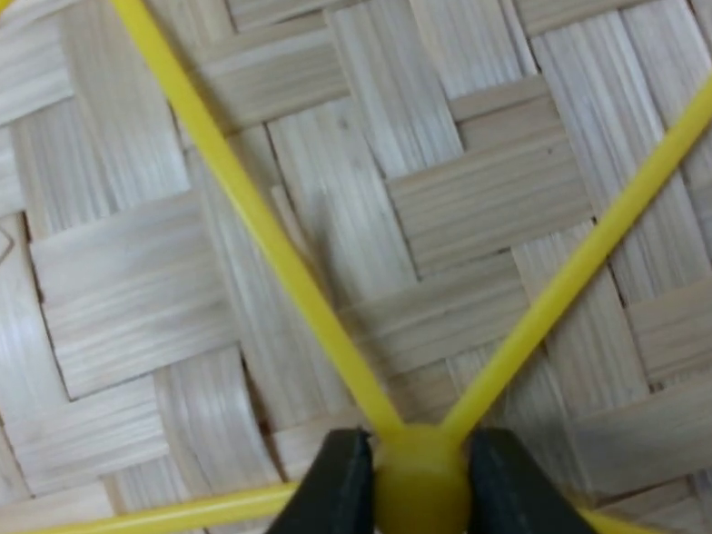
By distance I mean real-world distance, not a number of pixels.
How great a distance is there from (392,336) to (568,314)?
0.091 feet

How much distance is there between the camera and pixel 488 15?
12.6 cm

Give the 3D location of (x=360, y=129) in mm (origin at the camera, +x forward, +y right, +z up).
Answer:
(127, 1, 21)

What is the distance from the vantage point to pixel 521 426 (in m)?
0.13

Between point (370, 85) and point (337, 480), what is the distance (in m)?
0.06

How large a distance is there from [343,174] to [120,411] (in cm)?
5.1

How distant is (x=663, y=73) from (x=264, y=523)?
0.09 metres

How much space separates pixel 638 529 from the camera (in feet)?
0.41

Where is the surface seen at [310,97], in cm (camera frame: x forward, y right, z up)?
(12.9, -0.7, 2.6)

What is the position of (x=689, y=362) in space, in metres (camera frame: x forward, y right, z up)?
(0.129, 0.053, -0.015)

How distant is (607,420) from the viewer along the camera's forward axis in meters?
0.13

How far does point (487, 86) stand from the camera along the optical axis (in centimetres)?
12.5

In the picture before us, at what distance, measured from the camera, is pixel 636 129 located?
125 millimetres

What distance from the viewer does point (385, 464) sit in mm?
111

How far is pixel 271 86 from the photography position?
130 mm

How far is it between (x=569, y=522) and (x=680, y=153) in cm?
6.5

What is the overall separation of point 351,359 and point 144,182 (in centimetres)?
4.3

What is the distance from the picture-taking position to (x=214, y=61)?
5.16 inches
